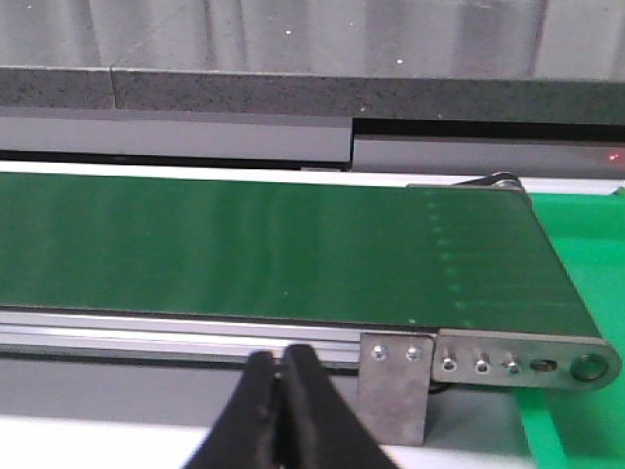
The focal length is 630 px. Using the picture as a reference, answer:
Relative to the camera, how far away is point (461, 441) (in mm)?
323

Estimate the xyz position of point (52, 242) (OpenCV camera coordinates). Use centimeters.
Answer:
(-14.7, 0.4, 35.2)

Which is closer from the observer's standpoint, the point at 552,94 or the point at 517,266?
the point at 517,266

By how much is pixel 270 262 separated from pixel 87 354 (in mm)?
105

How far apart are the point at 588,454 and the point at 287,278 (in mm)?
166

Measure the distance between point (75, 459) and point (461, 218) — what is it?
0.247m

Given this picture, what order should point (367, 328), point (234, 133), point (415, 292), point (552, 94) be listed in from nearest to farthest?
1. point (367, 328)
2. point (415, 292)
3. point (552, 94)
4. point (234, 133)

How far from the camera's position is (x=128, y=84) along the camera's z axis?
560 mm

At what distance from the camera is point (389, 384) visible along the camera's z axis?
302mm

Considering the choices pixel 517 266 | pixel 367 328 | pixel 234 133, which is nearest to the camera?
pixel 367 328

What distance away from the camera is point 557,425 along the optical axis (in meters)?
0.326

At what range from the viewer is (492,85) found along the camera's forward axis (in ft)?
1.776

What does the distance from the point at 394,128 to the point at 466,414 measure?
311 millimetres

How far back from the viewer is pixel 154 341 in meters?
0.303

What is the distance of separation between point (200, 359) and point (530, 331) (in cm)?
15.5

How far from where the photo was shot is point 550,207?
0.479 meters

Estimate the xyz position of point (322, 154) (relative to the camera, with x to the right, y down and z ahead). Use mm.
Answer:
(9, -76, 597)

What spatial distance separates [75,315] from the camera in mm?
300

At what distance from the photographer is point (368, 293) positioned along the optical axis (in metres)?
0.312

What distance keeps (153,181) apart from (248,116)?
0.187m

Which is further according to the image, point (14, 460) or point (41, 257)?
point (41, 257)

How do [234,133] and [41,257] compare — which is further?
[234,133]

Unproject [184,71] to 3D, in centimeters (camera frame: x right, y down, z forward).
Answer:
(-11.4, -14.4, 55.4)
